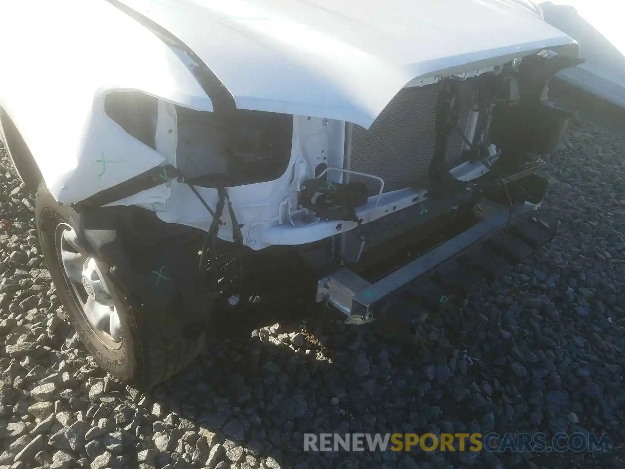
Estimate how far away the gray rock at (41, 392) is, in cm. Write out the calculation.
Edges: (31, 395), (56, 388)
Physical span ≈ 11.4 cm
Apparent span = √((56 − 31)² + (395 − 388)²) = 26 px
Focal length ≈ 510 px
Distance = focal length × physical span ÷ apparent span = 510 × 11.4 ÷ 26 = 223.6 cm
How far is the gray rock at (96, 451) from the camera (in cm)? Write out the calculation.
Edges: (86, 453), (102, 442)
Physical span ≈ 7.7 cm
Apparent span = √((102 − 86)² + (453 − 442)²) = 19 px
Distance = focal length × physical span ÷ apparent span = 510 × 7.7 ÷ 19 = 206.7 cm
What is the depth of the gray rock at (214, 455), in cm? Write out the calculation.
Edges: (219, 443), (210, 466)
Physical span ≈ 9.9 cm
Apparent span = √((219 − 210)² + (466 − 443)²) = 25 px
Distance = focal length × physical span ÷ apparent span = 510 × 9.9 ÷ 25 = 202.0 cm
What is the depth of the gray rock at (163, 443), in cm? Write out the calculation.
Edges: (153, 441), (172, 441)
Physical span ≈ 7.5 cm
Apparent span = 172 − 153 = 19 px
Distance = focal length × physical span ÷ apparent span = 510 × 7.5 ÷ 19 = 201.3 cm
